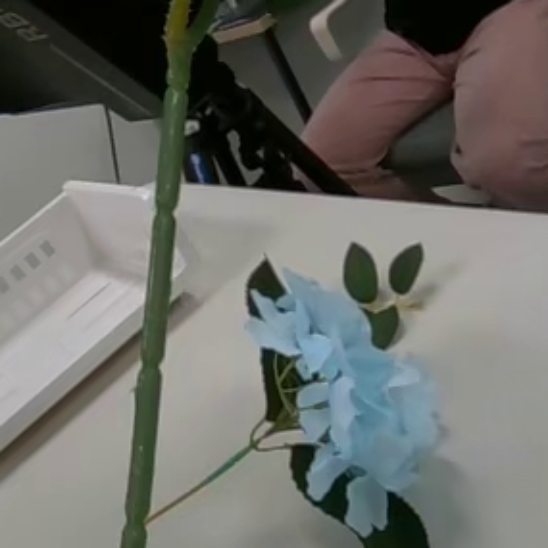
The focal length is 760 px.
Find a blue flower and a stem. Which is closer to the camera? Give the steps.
Blue flower: pixel (362, 412), depth ~ 39.9 cm
Stem: pixel (224, 468), depth ~ 56.6 cm
Comparison: 39.9 < 56.6
Answer: blue flower
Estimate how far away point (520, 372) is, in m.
0.488
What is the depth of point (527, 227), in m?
0.598
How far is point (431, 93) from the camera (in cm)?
150.9
